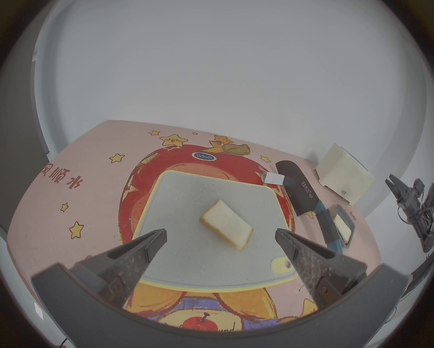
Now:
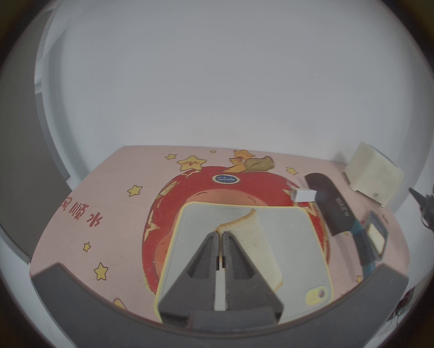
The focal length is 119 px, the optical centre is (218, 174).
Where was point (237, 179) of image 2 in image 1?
[214, 158]
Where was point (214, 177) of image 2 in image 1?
[193, 154]
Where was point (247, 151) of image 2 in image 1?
[226, 137]
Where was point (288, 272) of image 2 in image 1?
[254, 238]
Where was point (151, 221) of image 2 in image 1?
[130, 184]
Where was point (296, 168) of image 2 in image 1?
[270, 157]
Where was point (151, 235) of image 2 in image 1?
[129, 196]
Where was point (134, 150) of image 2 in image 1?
[118, 124]
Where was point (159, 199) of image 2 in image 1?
[139, 166]
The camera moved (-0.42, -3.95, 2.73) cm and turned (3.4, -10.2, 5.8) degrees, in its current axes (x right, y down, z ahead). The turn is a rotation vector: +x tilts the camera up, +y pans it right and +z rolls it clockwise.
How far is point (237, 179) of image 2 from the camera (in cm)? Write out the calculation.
Match in image 1: (214, 158)
Lens distortion: small
With the camera's turn undone = (214, 158) rotated by (-3.4, 10.2, -5.8) degrees = (234, 164)
Shift in y = 164 − 179 = -15 px
Pixels from centre = 164 − 174 = -10 px
Depth = (focal length × move down − pixels from centre × move ahead) ÷ shift = (119 × (-3.95) − (-10) × 2.73) ÷ (-15) = (-470.05 − (-27.3)) ÷ (-15) = -442.75 ÷ (-15) = 29.5 cm
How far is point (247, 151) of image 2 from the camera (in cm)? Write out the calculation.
Match in image 1: (226, 137)
Lens distortion: small
With the camera's turn undone = (226, 137) rotated by (-3.4, 10.2, -5.8) degrees = (244, 142)
Shift in y = 142 − 151 = -9 px, too small to triangulate
Depth ≈ 42.4 cm
